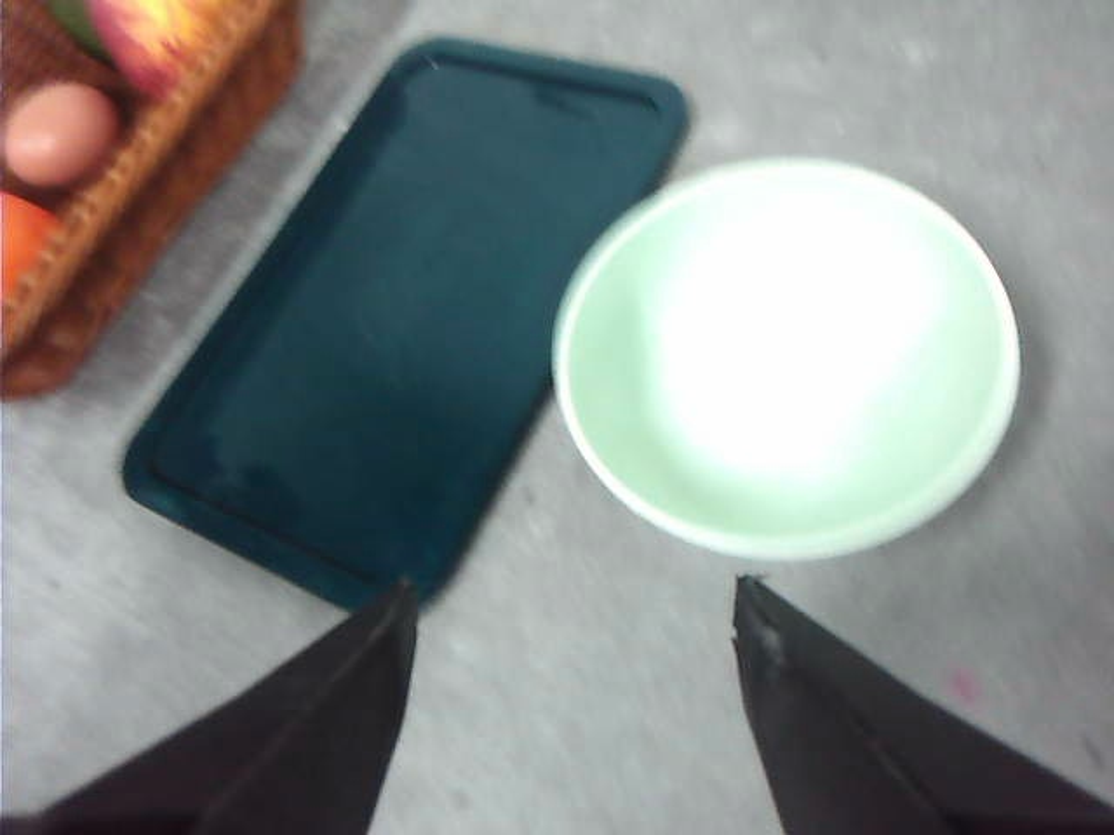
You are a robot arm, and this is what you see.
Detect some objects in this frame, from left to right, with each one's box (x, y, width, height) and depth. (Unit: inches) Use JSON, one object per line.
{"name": "brown wicker basket", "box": [0, 0, 301, 398], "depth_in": 14.1}
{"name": "orange fruit", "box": [0, 193, 57, 106], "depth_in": 13.3}
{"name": "brown egg", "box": [3, 82, 117, 106], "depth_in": 15.0}
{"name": "dark green tray", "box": [124, 40, 560, 567], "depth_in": 12.8}
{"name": "light green bowl", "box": [554, 160, 464, 398], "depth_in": 12.0}

